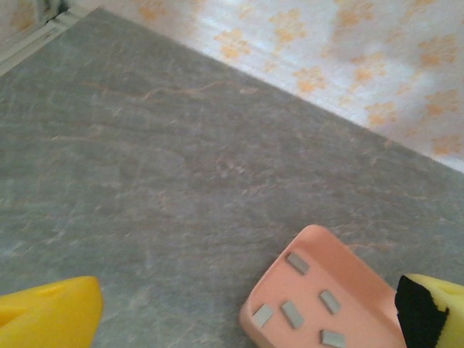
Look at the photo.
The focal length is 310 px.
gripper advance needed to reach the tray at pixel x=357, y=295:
0.175 metres
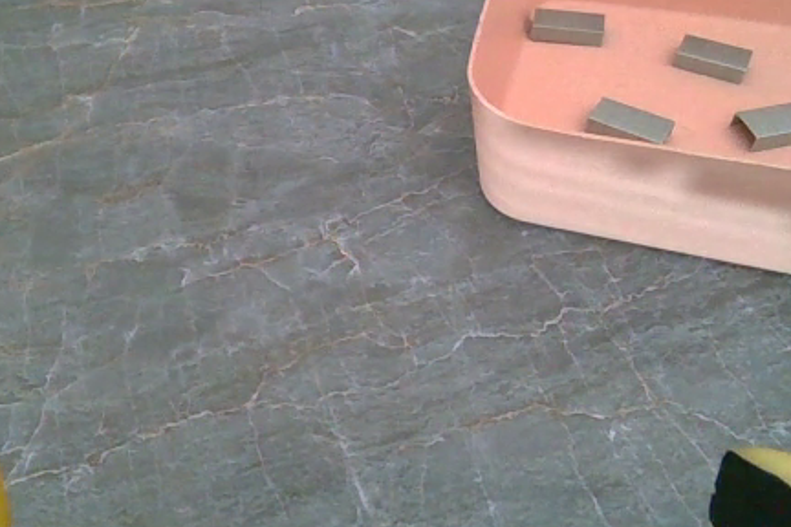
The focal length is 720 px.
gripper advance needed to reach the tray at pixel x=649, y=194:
0.098 metres
